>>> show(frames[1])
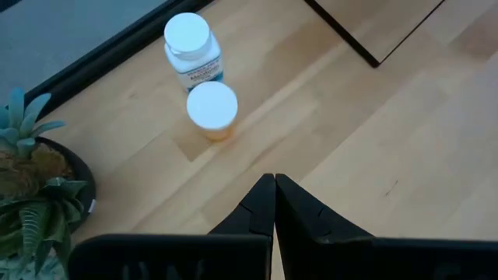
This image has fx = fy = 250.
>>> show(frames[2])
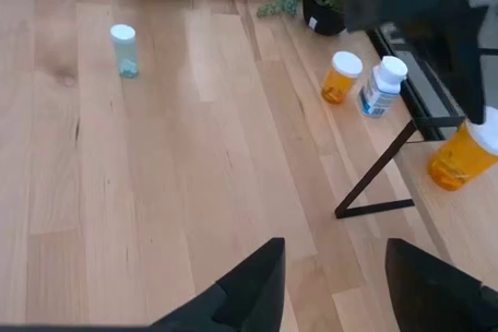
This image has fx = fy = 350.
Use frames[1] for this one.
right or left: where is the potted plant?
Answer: left
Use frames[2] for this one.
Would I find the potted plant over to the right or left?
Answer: right
